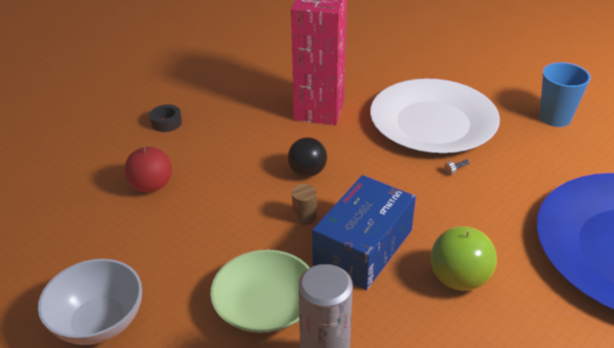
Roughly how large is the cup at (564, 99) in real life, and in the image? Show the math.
Physical size ≈ 9.8 cm
Edges: (562, 126), (567, 63)
Apparent size = sqrt((567 - 562)^2 + (126 - 63)^2) = 63 px
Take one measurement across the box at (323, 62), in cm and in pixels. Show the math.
Physical size ≈ 8.3 cm
Edges: (292, 62), (345, 62)
Apparent size = 345 - 292 = 53 px
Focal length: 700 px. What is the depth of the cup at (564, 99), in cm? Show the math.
Depth = focal length * physical size / apparent size = 700 * 9.8 / 63 = 108.9 cm
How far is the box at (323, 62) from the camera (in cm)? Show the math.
Depth = focal length * physical size / apparent size = 700 * 8.3 / 53 = 109.6 cm
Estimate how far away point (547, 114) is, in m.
1.088
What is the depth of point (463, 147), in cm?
103.0
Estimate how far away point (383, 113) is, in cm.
110.7
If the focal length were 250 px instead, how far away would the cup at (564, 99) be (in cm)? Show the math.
Depth = focal length * physical size / apparent size = 250 * 9.8 / 63 = 38.9 cm
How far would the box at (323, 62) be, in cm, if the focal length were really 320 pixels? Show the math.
Depth = focal length * physical size / apparent size = 320 * 8.3 / 53 = 50.1 cm
